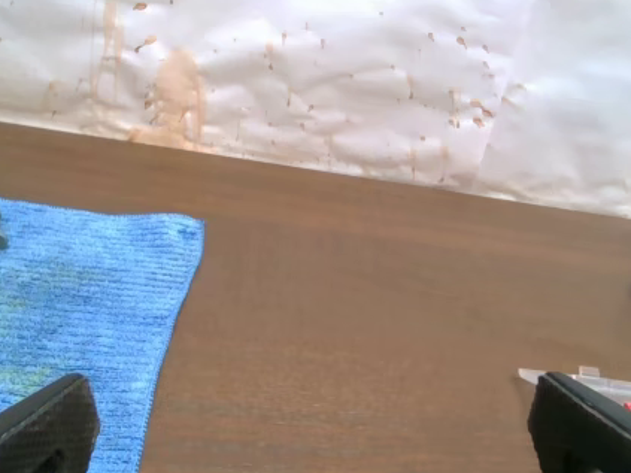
What's the length of the vector from the surface at <490, 143> to the surface at <316, 197>?
Options: 24.0 centimetres | 12.5 centimetres
24.0 centimetres
Estimate how far from the lens the surface at <490, 143> is.
Options: 118.3 centimetres | 228.1 centimetres | 61.3 centimetres
61.3 centimetres
please estimate depth for the surface at <215, 352>
Options: 32.5 centimetres | 15.1 centimetres
32.5 centimetres
The surface at <184, 47> — depth?
Options: 87.0 centimetres | 54.0 centimetres
54.0 centimetres
Does the surface at <379, 336> or the surface at <325, 200> sit farther from the camera?
Options: the surface at <379, 336> | the surface at <325, 200>
the surface at <325, 200>
Straight-line distance, the surface at <379, 336> to the surface at <215, 352>?
Options: 120.6 centimetres | 26.6 centimetres | 12.5 centimetres | 56.6 centimetres
12.5 centimetres
